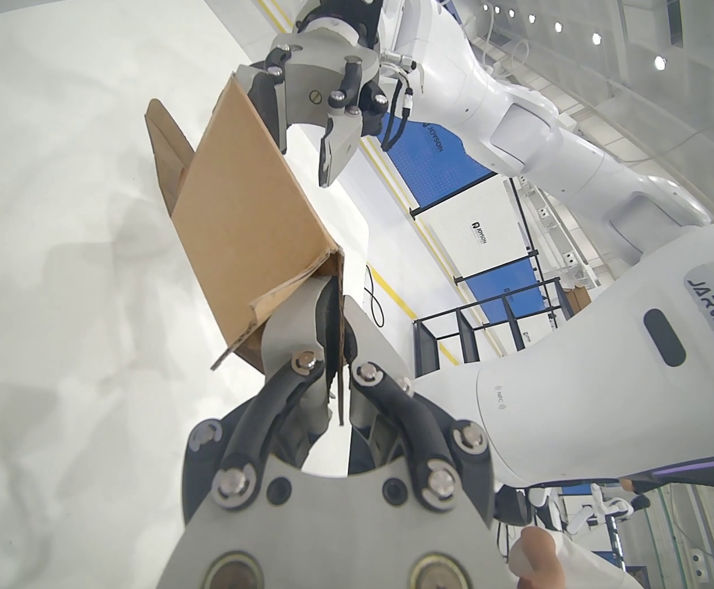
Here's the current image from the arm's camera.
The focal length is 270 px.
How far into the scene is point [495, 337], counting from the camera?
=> 4169 millimetres
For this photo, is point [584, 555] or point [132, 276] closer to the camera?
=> Point [132, 276]
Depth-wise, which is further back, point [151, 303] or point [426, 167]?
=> Point [426, 167]
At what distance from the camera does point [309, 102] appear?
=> 175 millimetres
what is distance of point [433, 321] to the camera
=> 2702 millimetres
